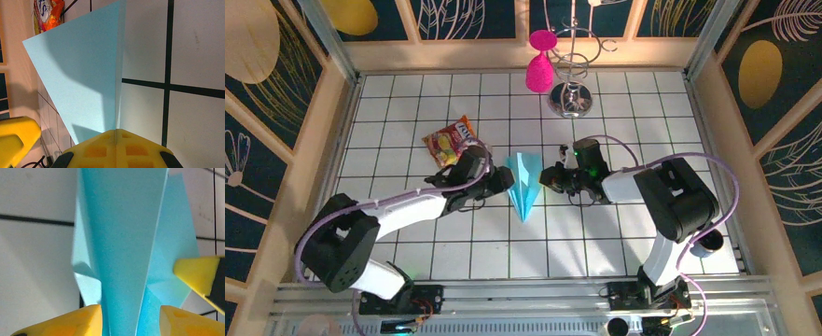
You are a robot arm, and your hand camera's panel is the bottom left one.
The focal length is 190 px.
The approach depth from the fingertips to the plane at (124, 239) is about 0.050 m.
